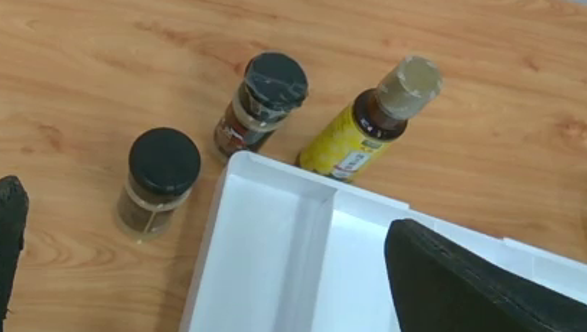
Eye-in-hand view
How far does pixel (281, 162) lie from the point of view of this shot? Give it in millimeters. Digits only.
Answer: 487
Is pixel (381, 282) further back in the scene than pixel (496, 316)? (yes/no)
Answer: yes
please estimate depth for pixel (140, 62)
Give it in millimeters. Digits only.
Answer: 476
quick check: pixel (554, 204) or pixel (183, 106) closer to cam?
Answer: pixel (183, 106)
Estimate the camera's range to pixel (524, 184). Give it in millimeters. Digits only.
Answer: 559
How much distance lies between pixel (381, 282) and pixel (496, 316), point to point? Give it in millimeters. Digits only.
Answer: 382
